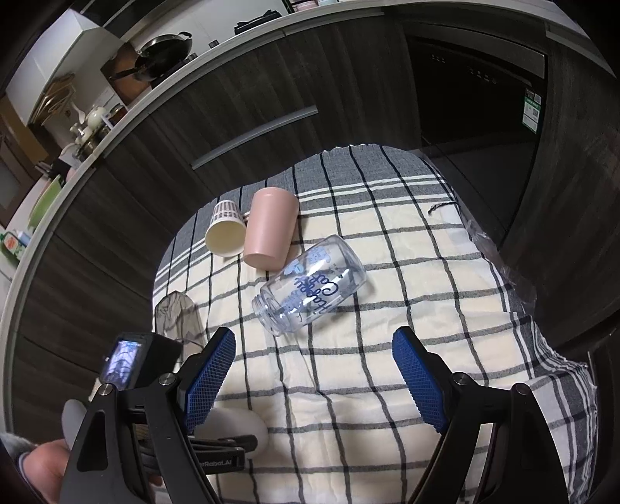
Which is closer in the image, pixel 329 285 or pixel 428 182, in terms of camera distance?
pixel 329 285

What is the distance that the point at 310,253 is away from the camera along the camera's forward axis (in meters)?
0.25

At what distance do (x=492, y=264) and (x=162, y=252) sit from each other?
1341mm

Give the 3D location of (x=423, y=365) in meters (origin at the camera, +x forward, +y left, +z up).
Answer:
(0.075, -0.040, -0.036)

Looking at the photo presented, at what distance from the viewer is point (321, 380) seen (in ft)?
0.80

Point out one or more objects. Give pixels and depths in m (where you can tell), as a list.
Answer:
- cloth [387, 349]
- paper cup [226, 229]: 0.353 m

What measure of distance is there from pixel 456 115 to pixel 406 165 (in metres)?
0.42

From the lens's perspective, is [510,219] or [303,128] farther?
[303,128]

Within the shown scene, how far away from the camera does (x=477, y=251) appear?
0.826 ft

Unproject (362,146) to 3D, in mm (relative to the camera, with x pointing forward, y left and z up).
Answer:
(431, -98, 242)

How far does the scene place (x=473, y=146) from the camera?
51.4 centimetres

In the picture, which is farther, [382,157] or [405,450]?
[382,157]

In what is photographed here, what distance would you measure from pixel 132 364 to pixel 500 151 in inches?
28.70

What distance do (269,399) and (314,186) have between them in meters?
0.34

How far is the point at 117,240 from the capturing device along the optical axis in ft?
2.61

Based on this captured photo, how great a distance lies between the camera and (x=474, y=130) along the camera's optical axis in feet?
1.53

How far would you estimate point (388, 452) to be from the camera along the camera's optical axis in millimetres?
176

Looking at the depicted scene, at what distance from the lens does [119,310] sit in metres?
0.73
